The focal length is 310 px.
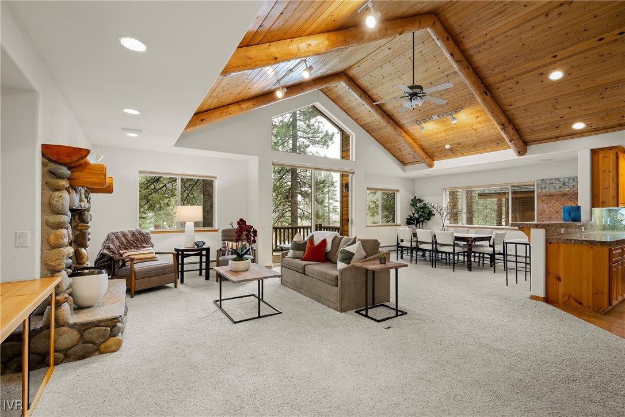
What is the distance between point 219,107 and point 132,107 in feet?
6.36

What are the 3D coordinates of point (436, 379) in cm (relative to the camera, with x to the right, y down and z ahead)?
(89, 123, 224)

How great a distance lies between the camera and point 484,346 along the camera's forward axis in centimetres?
279

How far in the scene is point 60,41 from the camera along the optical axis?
2.12m

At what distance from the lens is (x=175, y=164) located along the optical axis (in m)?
6.18

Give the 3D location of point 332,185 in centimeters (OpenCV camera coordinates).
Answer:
(53, -62, 827)

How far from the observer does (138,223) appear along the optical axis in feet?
19.2

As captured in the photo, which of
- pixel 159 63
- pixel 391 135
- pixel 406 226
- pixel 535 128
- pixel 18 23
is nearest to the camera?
pixel 18 23

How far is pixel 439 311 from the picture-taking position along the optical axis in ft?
12.4

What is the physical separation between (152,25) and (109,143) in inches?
168

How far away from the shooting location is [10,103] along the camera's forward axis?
2.27m

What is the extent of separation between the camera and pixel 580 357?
2582 millimetres

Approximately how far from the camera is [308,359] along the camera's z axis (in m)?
2.56

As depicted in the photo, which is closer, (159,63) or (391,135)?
(159,63)

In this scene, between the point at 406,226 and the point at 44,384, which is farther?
the point at 406,226

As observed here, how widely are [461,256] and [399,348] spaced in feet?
21.9

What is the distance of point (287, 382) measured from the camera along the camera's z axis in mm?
2213

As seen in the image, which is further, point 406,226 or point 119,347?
point 406,226

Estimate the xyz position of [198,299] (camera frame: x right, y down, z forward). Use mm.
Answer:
(-1570, 1246, 4289)

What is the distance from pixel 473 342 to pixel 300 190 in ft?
17.9

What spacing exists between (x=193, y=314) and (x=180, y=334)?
59 cm

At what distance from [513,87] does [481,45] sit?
1.07 m

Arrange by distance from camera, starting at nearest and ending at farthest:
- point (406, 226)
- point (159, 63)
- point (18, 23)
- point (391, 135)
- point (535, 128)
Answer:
point (18, 23), point (159, 63), point (535, 128), point (391, 135), point (406, 226)
